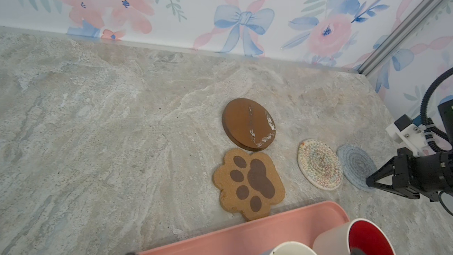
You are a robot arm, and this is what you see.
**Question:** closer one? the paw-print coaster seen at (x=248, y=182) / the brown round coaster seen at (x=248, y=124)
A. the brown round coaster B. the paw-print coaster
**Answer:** B

